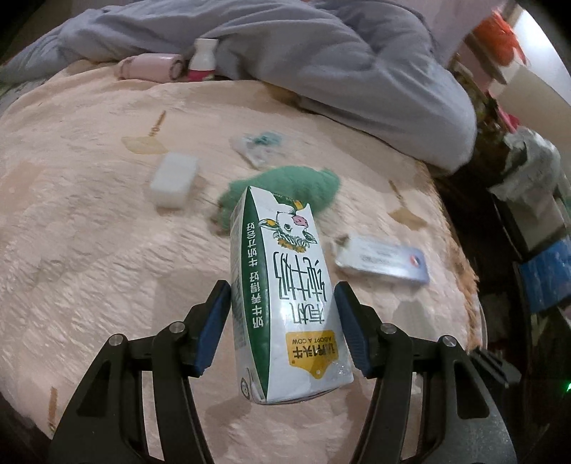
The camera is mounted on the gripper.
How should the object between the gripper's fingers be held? Gently by its sides, without crushing it
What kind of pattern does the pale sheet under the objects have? It is scattered with many small dark marks and a few larger tan shapes.
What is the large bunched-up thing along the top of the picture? A grey duvet or blanket
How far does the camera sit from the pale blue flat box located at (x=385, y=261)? Looks like 8.4 inches.
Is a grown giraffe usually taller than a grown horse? Yes, a grown giraffe is much taller than a grown horse.
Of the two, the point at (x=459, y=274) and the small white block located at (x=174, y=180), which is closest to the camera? It looks like the small white block located at (x=174, y=180) is nearer.
